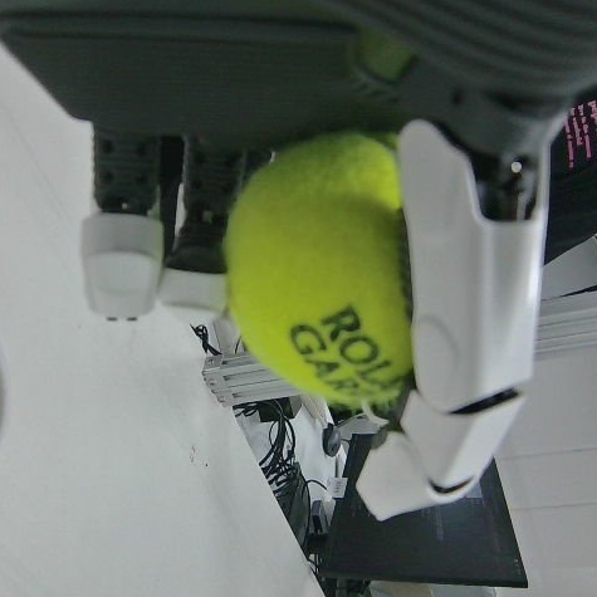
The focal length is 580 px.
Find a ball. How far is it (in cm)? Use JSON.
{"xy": [314, 241], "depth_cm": 9.8}
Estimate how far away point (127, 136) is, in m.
0.113
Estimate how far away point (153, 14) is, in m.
0.074
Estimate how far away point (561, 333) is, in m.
0.648
